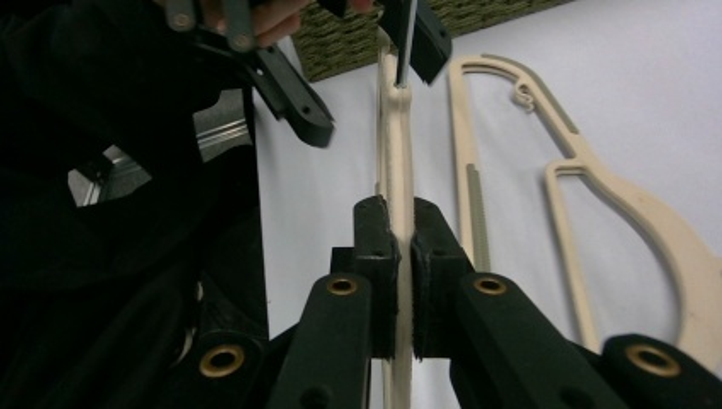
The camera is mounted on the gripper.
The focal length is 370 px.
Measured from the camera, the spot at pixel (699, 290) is 190mm away.
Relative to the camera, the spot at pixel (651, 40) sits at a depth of 311mm.
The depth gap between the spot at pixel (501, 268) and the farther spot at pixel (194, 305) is 122mm.
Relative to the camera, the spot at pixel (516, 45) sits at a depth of 345mm.
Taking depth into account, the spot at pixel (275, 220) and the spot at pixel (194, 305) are 136mm apart.
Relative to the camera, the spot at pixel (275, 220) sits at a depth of 280mm.
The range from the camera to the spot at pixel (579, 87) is 296mm.
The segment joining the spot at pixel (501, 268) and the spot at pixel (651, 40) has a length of 257mm.
